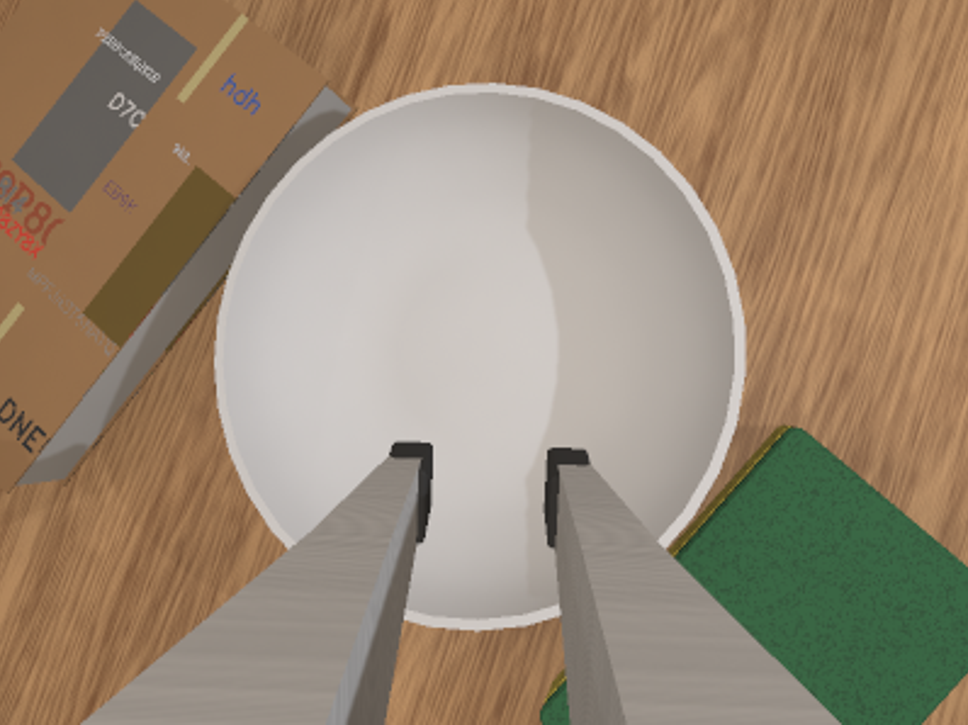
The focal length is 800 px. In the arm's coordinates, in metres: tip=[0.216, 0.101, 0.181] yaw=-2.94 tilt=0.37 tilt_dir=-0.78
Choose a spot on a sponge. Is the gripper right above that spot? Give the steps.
Sponge: pixel (835, 587)
Going straight down, the gripper lands at: (554, 449)
Error right in the picture ≈ 0.083 m
Error up in the picture ≈ -0.032 m
Picture right, in the arm's axes = (cos(yaw), sin(yaw)) = (cos(-2.94), sin(-2.94)) = (-0.980, -0.200)
Picture up, in the arm's axes = (-sin(yaw), cos(yaw)) = (0.200, -0.980)
Move = error right · picture right + error up · picture up = 0.083 · (-0.980, -0.200) + (-0.032) · (0.200, -0.980) = (-0.088, 0.015) m
Target = tip + move = (0.216, 0.101) + (-0.088, 0.015) = (0.128, 0.116) m
Distance to move = √((-0.088)² + 0.015²) = 0.089 m
Lined up (within 0.02 m)? 0.089 ≥ 0.02, so no
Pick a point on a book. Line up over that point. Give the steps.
Book: pixel (74, 203)
Going straight down, the gripper lands at: (554, 449)
Error right in the picture ≈ -0.172 m
Error up in the picture ≈ 0.077 m
Picture right, in the arm's axes = (cos(yaw), sin(yaw)) = (cos(-2.94), sin(-2.94)) = (-0.980, -0.200)
Picture up, in the arm's axes = (-sin(yaw), cos(yaw)) = (0.200, -0.980)
Move = error right · picture right + error up · picture up = -0.172 · (-0.980, -0.200) + 0.077 · (0.200, -0.980) = (0.184, -0.041) m
Target = tip + move = (0.216, 0.101) + (0.184, -0.041) = (0.400, 0.060) m
Distance to move = √(0.184² + (-0.041)²) = 0.189 m
Lined up to begin with (within 0.02 m)? 0.189 ≥ 0.02, so no
